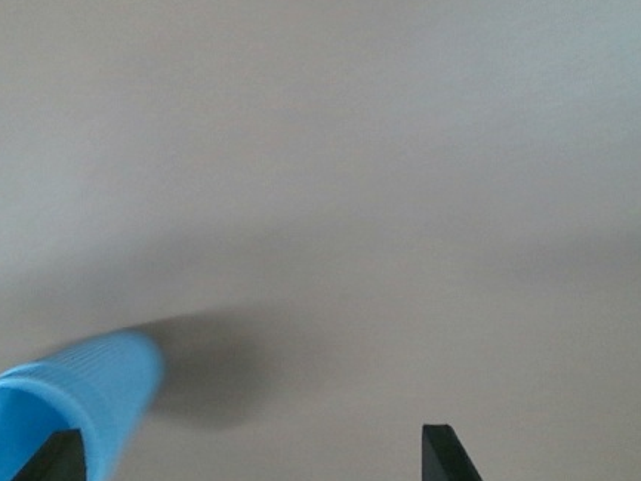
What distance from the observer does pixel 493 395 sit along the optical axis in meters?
0.395

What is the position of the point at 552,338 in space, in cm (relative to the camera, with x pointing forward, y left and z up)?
(38.5, -15.3, -6.4)

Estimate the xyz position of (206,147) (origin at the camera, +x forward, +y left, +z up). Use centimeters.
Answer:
(38.3, 7.7, 6.3)

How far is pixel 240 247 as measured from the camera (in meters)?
0.393

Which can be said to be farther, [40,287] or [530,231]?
[40,287]

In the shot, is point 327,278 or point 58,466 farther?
point 327,278

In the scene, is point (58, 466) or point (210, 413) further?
point (210, 413)

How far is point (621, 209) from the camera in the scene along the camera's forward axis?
0.368 metres

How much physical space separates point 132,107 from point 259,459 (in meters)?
0.266

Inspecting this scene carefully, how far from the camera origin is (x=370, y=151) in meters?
0.375

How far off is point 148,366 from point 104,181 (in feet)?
0.431

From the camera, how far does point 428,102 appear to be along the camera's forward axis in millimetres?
367

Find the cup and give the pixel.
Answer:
(51, 413)

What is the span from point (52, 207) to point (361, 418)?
26.5cm

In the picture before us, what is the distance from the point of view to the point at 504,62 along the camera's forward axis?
0.360m

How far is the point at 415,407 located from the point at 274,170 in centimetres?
18.9

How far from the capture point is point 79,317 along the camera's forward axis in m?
0.409

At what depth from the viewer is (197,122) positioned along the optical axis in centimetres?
38.1
